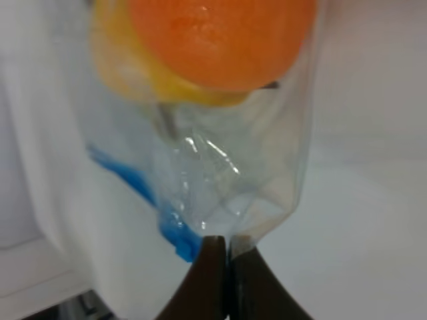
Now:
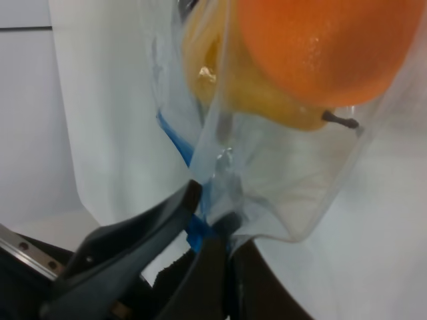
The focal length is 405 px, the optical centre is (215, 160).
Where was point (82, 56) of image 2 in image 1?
[27, 84]
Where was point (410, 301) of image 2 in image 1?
[293, 282]
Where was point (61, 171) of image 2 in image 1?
[19, 198]
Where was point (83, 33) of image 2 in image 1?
[26, 62]
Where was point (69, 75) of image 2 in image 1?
[18, 103]
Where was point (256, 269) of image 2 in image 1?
on the gripper
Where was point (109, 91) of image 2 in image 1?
[52, 115]
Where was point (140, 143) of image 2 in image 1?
[81, 163]
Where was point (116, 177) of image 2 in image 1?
[65, 198]
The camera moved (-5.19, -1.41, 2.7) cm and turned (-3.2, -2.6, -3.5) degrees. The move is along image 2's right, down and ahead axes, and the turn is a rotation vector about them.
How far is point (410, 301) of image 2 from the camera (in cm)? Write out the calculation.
In image 1: (293, 282)
Lens distortion: small
With the camera's turn undone = (293, 282) rotated by (3.2, 2.6, 3.5) degrees = (304, 264)
Disparity in x = 304 - 410 = -106 px
Pixels from centre = 304 - 215 = 89 px
Depth = (focal length * move right - pixels from centre * move ahead) / disparity = (405 * (-5.19) - 89 * 2.7) / (-106) = (-2101.95 - 240.3) / (-106) = -2342.25 / (-106) = 22.1 cm
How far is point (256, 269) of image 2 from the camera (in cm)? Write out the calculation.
In image 1: it moves with the camera, so can't triangulate
Estimated depth ~ 9.5 cm
